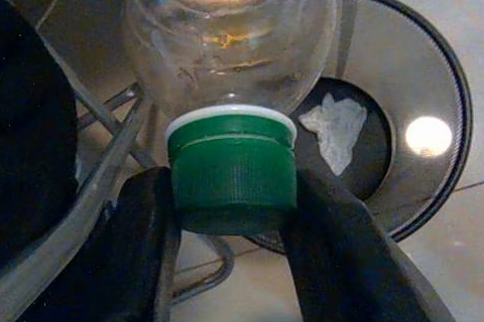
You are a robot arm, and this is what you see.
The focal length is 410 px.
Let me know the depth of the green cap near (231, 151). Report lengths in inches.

Somewhere near 3.2 inches.

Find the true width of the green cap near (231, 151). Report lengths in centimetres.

Roughly 2.6 centimetres.

